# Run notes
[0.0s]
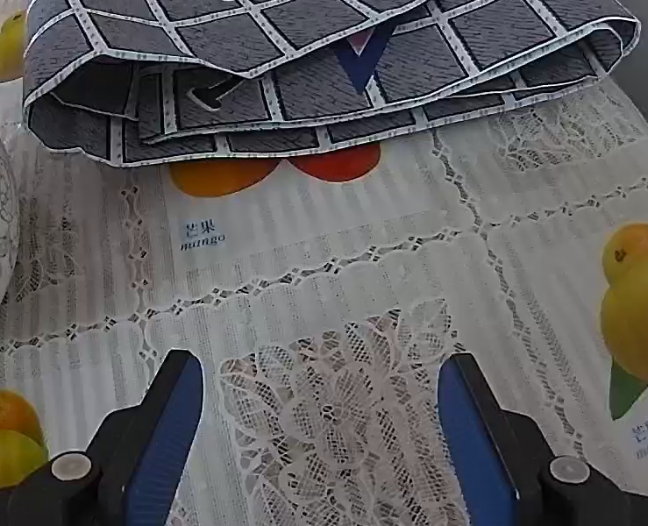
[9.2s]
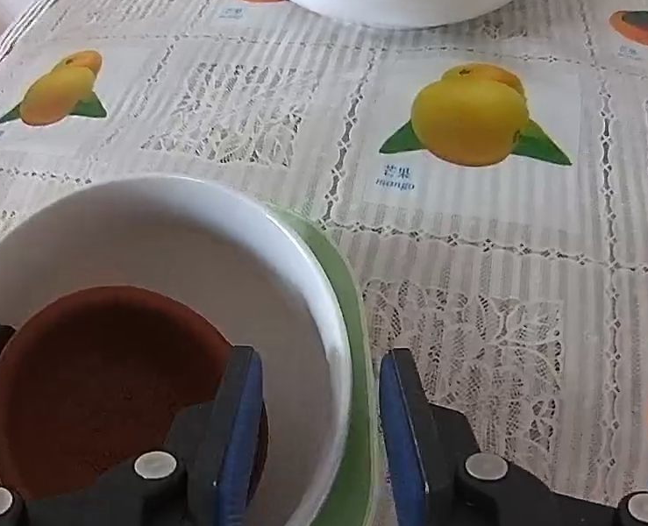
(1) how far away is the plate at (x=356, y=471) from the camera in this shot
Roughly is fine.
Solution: 0.13 m.
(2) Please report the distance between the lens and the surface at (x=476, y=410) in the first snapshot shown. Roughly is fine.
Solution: 0.10 m.
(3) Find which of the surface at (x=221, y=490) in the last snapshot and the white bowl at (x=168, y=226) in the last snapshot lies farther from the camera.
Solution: The white bowl at (x=168, y=226) in the last snapshot.
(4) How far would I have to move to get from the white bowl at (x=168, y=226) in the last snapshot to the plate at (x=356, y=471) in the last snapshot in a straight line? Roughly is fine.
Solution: 0.09 m.
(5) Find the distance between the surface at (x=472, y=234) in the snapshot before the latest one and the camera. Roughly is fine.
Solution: 0.19 m.
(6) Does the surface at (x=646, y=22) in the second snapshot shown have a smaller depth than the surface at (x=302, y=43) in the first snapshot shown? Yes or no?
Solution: No.
